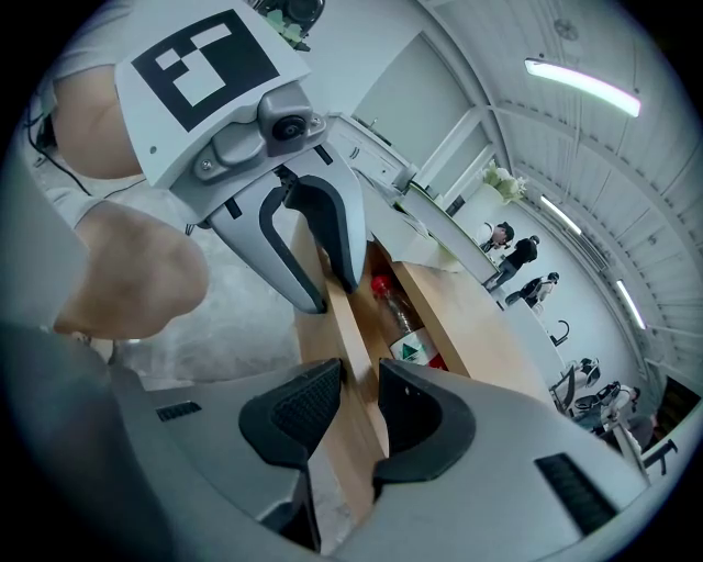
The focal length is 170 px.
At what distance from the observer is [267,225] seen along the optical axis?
93 mm

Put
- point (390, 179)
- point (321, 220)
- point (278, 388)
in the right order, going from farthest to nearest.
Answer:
point (390, 179)
point (321, 220)
point (278, 388)

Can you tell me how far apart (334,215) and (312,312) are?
75 mm

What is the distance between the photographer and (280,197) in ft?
0.310

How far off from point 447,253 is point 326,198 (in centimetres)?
18.3

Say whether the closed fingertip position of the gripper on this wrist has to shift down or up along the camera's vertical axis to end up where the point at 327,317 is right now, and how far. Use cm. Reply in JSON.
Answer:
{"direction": "up", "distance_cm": 2.1}

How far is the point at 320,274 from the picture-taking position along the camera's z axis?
146 mm

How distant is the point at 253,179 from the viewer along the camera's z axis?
80mm

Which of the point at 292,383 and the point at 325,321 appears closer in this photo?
the point at 292,383

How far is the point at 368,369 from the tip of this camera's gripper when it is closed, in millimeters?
20

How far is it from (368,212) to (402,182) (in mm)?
3029

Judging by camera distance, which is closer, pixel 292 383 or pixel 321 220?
pixel 292 383

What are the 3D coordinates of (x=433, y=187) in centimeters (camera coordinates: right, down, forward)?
(146.5, -182.9, 290.1)

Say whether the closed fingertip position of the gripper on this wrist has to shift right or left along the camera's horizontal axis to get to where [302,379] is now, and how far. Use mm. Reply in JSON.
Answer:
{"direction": "left", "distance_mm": 22}

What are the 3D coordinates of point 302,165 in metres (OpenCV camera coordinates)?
(-0.036, -0.073, 0.091)

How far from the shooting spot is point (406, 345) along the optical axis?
0.169m

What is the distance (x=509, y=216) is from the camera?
313.4 centimetres

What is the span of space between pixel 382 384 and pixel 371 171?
208.3cm

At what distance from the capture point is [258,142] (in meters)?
0.065

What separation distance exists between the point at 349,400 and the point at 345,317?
6.3 centimetres

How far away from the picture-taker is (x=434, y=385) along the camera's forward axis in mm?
65

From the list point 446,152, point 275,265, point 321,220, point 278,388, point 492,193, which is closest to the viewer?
point 278,388

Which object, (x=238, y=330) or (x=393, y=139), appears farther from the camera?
(x=393, y=139)

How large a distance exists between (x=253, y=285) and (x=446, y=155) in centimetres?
337.8

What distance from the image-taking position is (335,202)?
10.5cm

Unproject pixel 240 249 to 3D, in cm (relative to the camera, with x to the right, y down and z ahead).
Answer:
(-7.2, -1.8, 8.7)

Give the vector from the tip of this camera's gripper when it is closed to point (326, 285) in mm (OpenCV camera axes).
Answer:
(-20, -47, 30)
